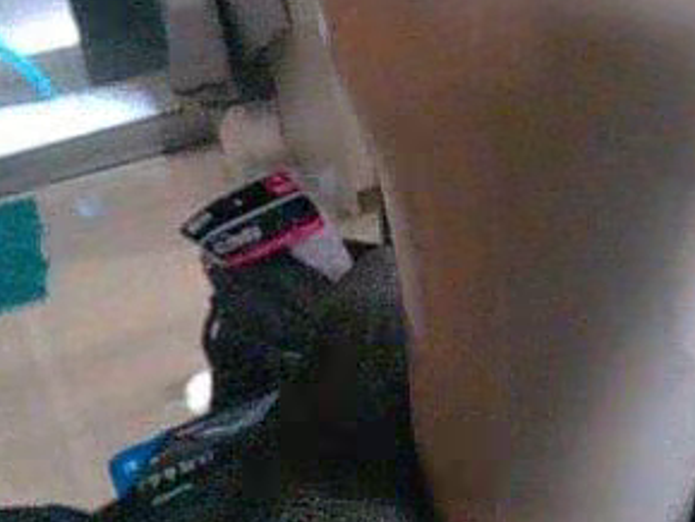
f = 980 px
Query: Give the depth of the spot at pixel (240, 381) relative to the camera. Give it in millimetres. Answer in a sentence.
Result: The camera is separated from the spot at pixel (240, 381) by 926 millimetres.
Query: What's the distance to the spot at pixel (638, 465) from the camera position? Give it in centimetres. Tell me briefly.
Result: The depth of the spot at pixel (638, 465) is 5.8 centimetres.
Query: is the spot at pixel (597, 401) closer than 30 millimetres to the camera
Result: No
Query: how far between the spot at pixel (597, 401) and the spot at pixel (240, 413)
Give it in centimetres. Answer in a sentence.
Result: The vector from the spot at pixel (597, 401) to the spot at pixel (240, 413) has a length of 82.7 centimetres.
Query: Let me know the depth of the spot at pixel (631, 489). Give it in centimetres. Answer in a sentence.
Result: The camera sees the spot at pixel (631, 489) at a depth of 5.8 centimetres.
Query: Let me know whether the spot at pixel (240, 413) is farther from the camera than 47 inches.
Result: No
